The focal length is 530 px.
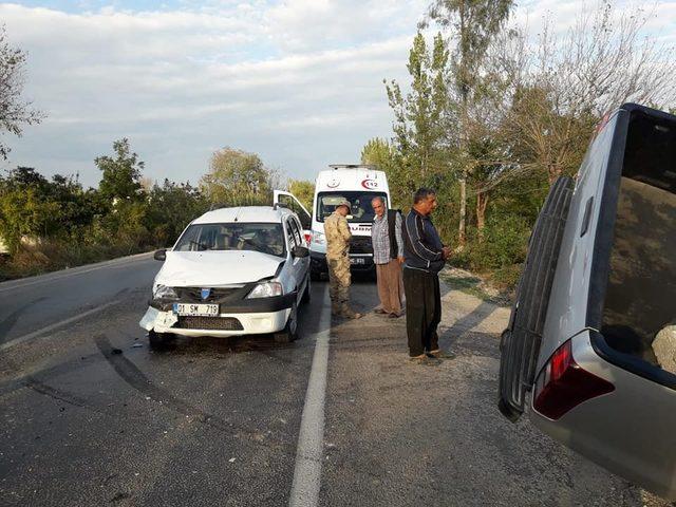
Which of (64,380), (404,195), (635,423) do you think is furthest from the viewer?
(404,195)

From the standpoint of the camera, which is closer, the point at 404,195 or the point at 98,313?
the point at 98,313

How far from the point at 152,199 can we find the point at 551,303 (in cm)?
3359

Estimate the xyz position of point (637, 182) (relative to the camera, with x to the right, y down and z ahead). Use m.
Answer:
(2.14, -0.51, 3.81)

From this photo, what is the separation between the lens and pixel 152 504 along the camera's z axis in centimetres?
298

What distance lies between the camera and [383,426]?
4062 mm

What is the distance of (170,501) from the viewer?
302 centimetres

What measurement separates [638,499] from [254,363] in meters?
3.74

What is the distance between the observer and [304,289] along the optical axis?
8.58 m

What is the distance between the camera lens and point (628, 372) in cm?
199

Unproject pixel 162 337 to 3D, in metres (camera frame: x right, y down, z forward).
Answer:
(-2.05, 0.98, 6.19)

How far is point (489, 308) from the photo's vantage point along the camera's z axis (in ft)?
29.8

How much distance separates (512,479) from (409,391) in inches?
64.5

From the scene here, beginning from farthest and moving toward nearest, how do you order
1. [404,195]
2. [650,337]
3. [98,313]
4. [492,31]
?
[404,195] > [492,31] > [98,313] > [650,337]

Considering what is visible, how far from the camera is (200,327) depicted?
583 centimetres

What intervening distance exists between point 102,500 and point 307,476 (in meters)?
1.18

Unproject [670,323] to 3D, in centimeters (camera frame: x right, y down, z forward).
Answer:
(236, 50, 378)

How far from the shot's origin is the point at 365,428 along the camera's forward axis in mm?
4020

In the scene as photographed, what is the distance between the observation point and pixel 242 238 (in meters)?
7.29

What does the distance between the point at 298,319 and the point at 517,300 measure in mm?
5006

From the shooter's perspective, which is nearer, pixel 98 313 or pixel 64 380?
pixel 64 380

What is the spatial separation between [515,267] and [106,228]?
23594 mm

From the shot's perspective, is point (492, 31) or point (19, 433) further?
point (492, 31)
